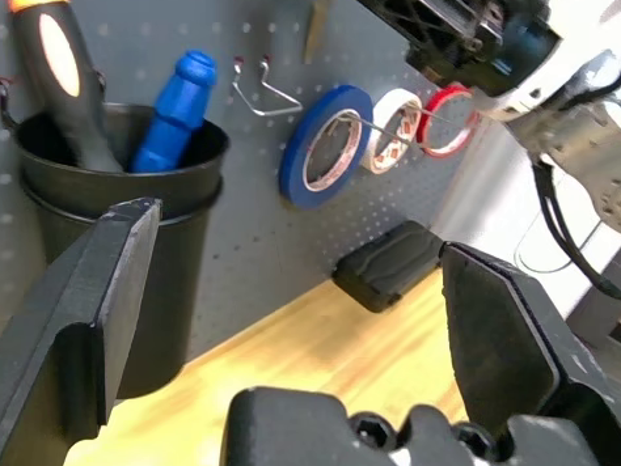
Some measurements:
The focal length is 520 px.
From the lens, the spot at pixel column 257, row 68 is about 34.2 centimeters away.
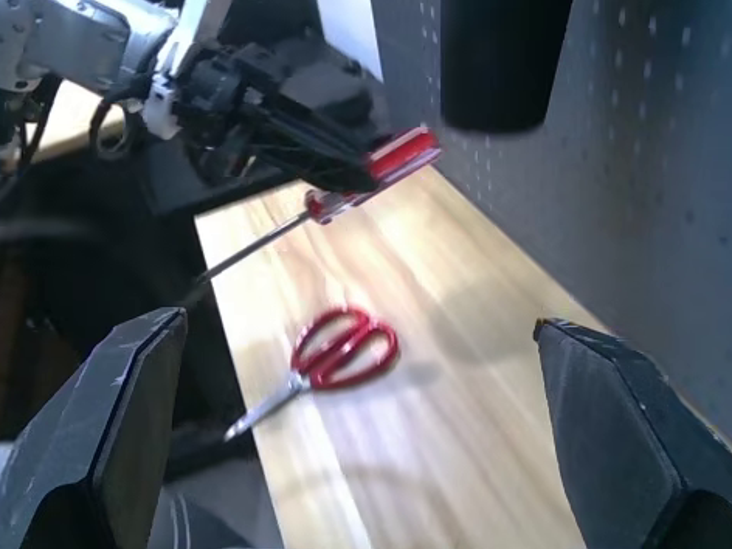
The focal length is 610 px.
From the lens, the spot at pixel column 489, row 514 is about 39.0 centimeters away.
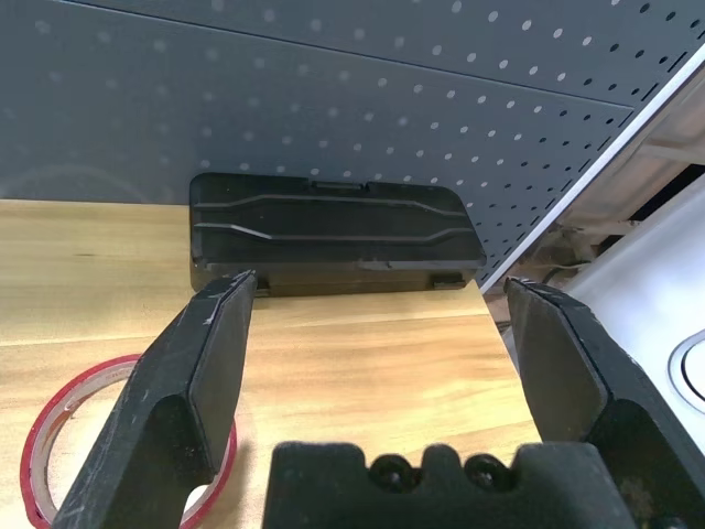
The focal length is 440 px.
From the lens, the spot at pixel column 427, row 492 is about 5.7 centimeters away.
